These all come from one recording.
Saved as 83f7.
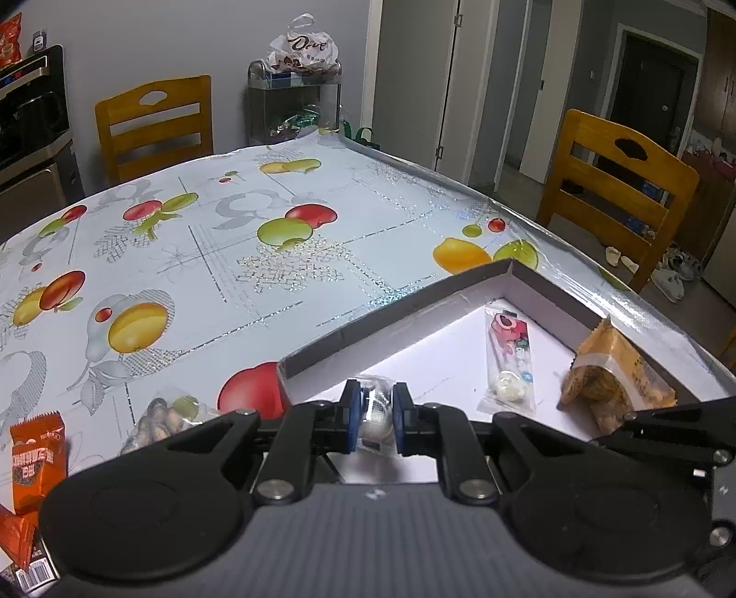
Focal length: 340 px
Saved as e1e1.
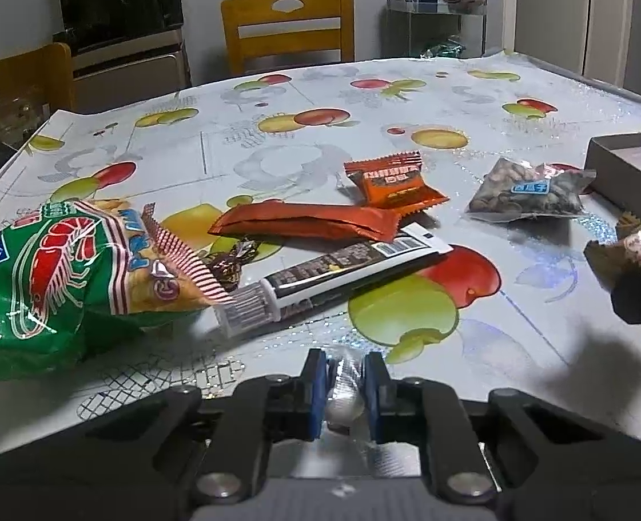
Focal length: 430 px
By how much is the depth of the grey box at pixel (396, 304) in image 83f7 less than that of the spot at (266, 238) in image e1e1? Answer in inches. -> 2.8
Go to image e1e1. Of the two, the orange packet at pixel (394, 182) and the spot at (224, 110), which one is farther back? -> spot at (224, 110)
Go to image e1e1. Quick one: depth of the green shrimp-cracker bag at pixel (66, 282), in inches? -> 5.9
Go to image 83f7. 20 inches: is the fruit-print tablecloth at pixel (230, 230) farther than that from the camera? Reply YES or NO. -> NO
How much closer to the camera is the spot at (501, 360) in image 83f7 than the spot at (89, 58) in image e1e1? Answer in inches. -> 28.7
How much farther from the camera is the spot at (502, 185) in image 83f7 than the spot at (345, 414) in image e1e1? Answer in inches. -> 98.9
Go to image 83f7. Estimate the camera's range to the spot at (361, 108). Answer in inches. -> 58.2
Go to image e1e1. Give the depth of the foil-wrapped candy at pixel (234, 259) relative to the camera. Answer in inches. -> 9.2
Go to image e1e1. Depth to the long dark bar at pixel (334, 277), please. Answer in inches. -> 8.1
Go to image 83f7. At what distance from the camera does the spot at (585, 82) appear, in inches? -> 91.1
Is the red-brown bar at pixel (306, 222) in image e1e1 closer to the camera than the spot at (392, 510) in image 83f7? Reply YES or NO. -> NO
